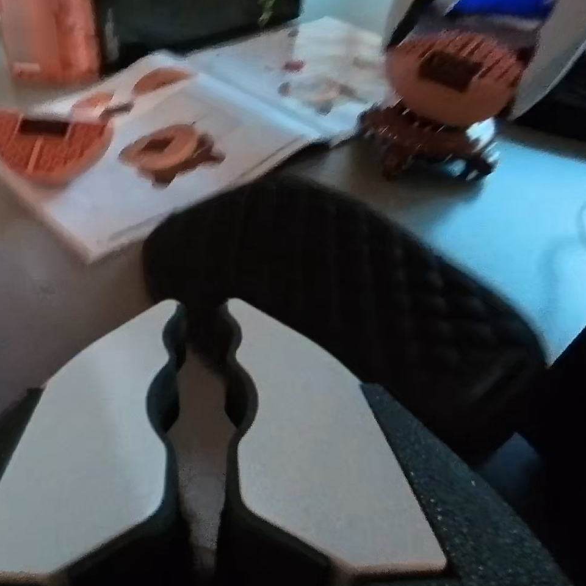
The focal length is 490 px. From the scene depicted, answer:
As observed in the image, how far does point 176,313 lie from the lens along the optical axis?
118 mm

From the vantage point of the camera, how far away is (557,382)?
0.255 m

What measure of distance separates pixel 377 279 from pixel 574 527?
15.7cm

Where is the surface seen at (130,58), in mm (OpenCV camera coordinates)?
(-142, -193, 414)

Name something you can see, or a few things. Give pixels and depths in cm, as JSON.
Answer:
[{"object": "open booklet", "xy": [226, 133], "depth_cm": 34.6}, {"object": "stand", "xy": [429, 140], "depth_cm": 33.0}]

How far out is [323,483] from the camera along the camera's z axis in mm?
75

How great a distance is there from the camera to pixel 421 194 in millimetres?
332

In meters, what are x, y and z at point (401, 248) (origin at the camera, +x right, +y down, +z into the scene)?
(0.049, -0.019, 0.262)

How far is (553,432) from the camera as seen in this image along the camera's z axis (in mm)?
268

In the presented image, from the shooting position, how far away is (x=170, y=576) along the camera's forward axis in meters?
0.147

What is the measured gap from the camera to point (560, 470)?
0.881ft

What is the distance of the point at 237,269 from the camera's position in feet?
0.776
